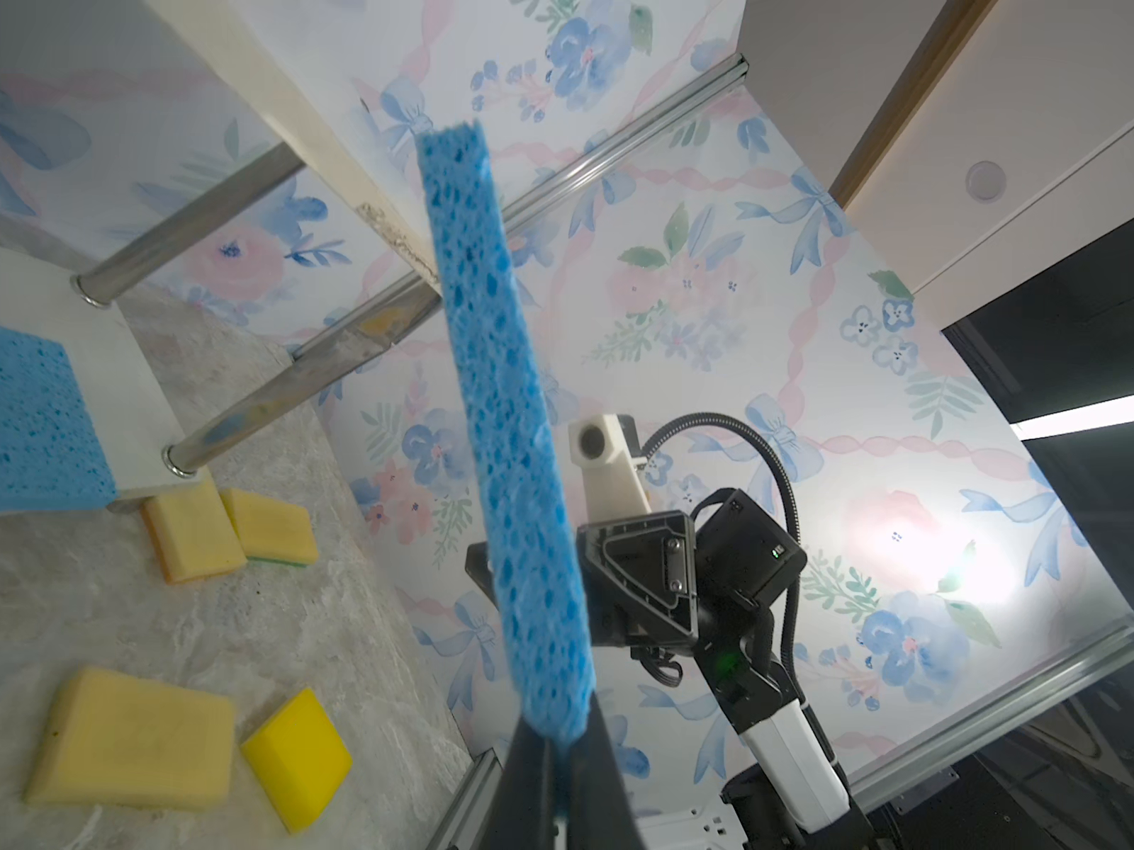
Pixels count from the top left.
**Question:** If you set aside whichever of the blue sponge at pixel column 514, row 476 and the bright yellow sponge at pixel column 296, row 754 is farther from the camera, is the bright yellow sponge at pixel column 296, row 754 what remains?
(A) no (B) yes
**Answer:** (A) no

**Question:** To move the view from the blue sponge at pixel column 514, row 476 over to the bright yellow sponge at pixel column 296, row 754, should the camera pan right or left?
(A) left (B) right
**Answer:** (A) left

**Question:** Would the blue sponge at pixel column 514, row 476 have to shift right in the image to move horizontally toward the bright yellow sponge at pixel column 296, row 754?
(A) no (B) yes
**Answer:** (A) no

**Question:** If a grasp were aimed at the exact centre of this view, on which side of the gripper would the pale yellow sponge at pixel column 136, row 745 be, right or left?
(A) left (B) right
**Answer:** (A) left

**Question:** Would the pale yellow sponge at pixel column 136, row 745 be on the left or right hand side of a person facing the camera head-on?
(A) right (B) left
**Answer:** (A) right

